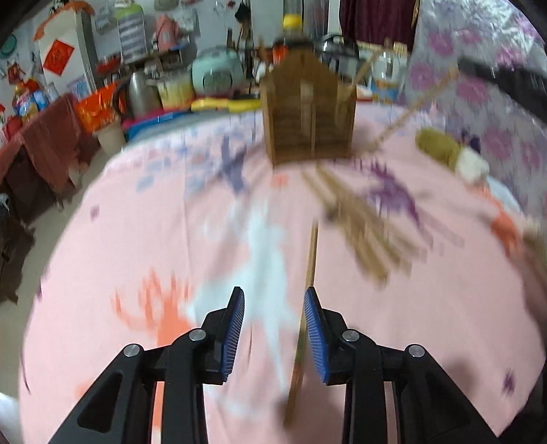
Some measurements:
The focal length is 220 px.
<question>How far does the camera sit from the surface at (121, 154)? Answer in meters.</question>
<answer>About 0.473m.</answer>
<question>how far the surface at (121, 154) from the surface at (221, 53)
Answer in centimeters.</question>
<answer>About 58.2cm.</answer>
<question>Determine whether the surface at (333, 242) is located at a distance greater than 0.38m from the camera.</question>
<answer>No.</answer>
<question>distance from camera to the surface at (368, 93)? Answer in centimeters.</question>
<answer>About 63.6cm.</answer>
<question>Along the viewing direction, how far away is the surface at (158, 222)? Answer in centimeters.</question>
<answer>About 27.4cm.</answer>
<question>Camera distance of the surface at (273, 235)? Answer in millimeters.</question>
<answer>About 249mm.</answer>
